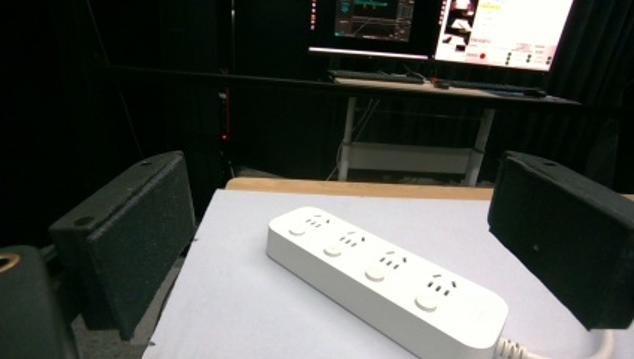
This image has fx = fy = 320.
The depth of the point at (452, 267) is 32cm.
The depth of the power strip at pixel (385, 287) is 23cm.
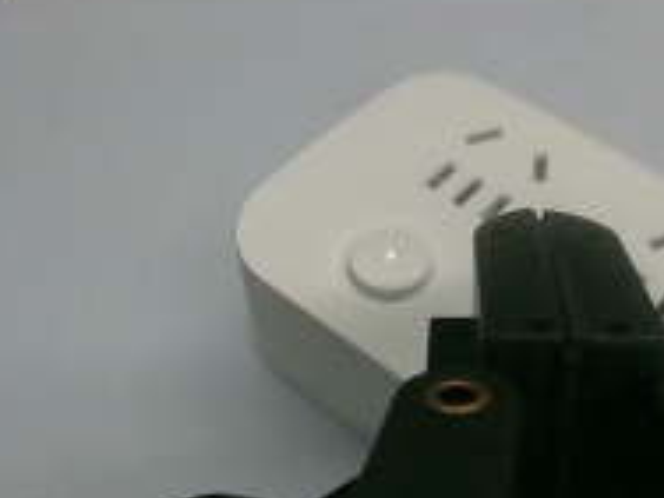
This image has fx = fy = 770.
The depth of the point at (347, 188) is 14cm.
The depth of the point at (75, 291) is 17cm.
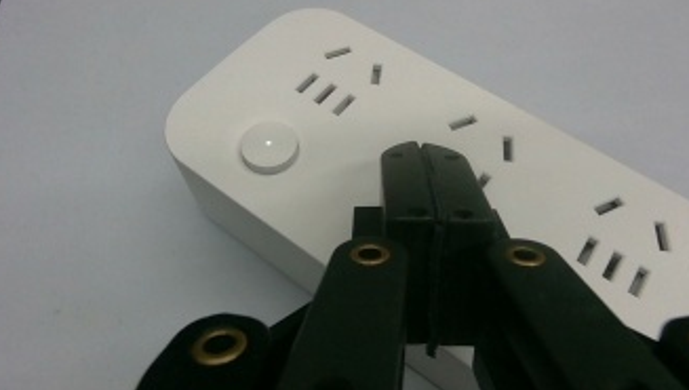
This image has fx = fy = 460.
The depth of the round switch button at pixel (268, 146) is 11cm.
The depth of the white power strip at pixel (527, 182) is 11cm.
